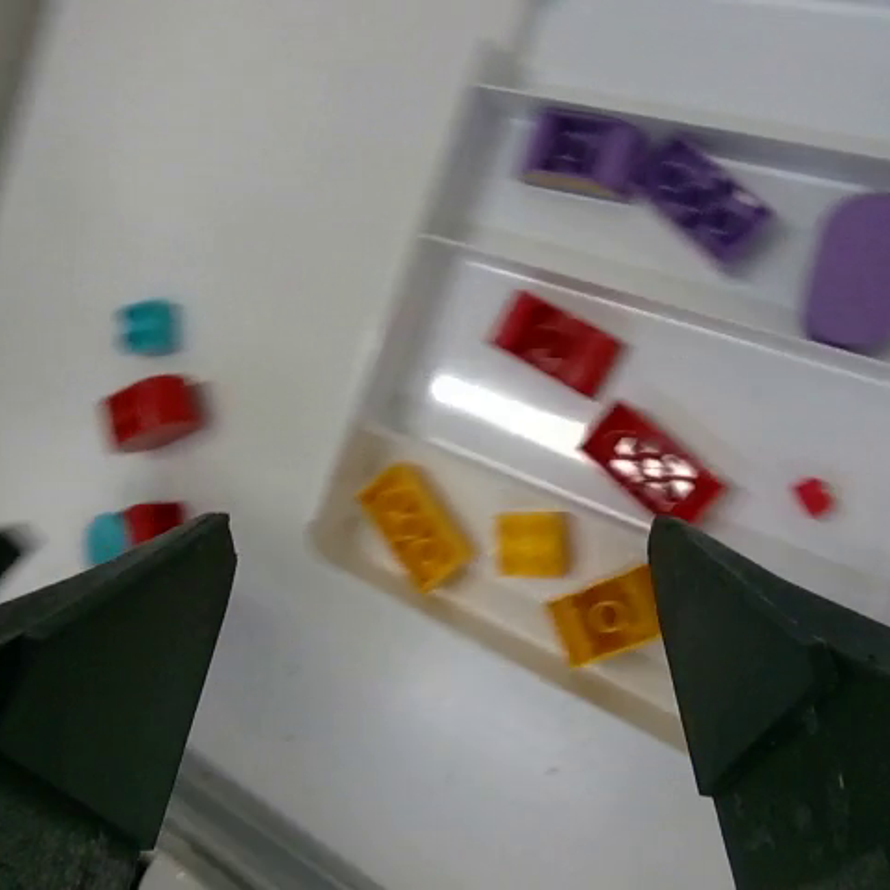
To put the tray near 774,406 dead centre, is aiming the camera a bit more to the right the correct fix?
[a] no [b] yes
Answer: [b]
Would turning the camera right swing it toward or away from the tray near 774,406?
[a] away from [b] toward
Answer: [b]
